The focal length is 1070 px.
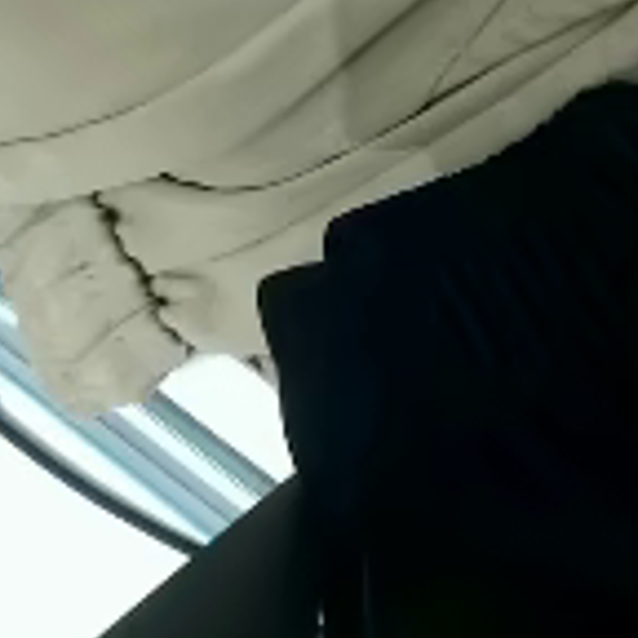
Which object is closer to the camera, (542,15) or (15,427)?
(542,15)

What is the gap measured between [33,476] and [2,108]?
0.147 meters

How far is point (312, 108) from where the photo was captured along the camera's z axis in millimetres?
213

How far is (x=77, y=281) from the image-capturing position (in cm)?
27.2

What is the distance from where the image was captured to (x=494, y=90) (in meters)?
0.206

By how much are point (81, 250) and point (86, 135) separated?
0.047m

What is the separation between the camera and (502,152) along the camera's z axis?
0.215m

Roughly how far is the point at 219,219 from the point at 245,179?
0.048ft

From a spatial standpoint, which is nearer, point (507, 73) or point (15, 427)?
point (507, 73)

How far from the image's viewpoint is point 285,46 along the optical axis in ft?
0.655

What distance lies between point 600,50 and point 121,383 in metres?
0.148

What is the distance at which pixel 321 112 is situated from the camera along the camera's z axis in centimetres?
21.3

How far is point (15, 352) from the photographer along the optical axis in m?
0.326

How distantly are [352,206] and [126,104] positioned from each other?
5.2cm

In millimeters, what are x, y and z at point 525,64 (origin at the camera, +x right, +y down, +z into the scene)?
(39, -48, 202)

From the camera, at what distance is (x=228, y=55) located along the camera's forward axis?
0.671 feet

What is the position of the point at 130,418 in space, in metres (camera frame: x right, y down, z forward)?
(-0.056, 0.030, 0.317)

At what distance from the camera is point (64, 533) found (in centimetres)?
33.4

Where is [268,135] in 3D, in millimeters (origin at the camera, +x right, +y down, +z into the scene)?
(-10, -38, 218)

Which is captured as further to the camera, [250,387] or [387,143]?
[250,387]

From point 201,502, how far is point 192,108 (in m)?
0.140
